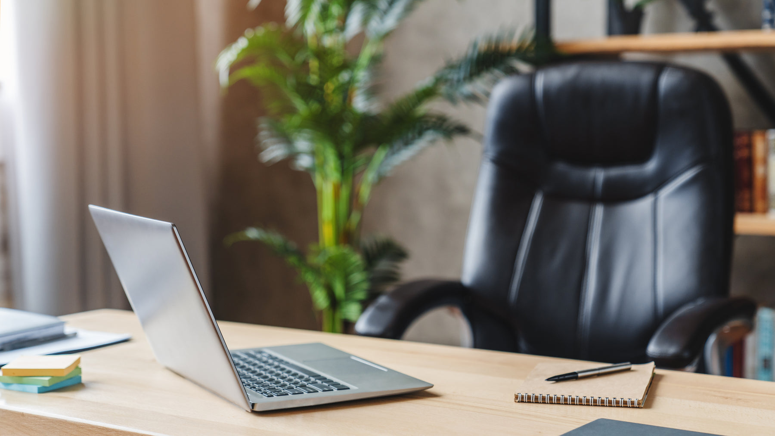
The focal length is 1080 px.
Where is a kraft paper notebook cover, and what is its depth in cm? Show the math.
Location: (587, 388)
Opposite edges: (517, 389), (650, 385)
Apparent size = sqrt((650 - 517)^2 + (389 - 385)^2) = 133 px
Real size ≈ 15.4 cm
Distance from the camera = focal length * real size / apparent size = 1080 * 15.4 / 133 = 125.1 cm
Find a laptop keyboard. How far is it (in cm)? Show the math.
Location: (280, 375)
Opposite edges: (235, 365), (348, 388)
Apparent size = sqrt((348 - 235)^2 + (388 - 365)^2) = 115 px
Real size ≈ 13.9 cm
Distance from the camera = focal length * real size / apparent size = 1080 * 13.9 / 115 = 130.5 cm
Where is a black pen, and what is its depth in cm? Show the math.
Location: (591, 372)
Opposite edges: (546, 380), (631, 365)
Apparent size = sqrt((631 - 546)^2 + (380 - 365)^2) = 86 px
Real size ≈ 10.5 cm
Distance from the camera = focal length * real size / apparent size = 1080 * 10.5 / 86 = 131.9 cm
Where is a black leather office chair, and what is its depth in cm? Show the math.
Location: (594, 220)
Opposite edges: (473, 344), (721, 93)
Apparent size = sqrt((721 - 473)^2 + (344 - 93)^2) = 353 px
Real size ≈ 63.3 cm
Distance from the camera = focal length * real size / apparent size = 1080 * 63.3 / 353 = 193.7 cm
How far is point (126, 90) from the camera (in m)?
2.731
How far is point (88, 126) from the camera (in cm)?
261.5
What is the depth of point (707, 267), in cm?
180.4
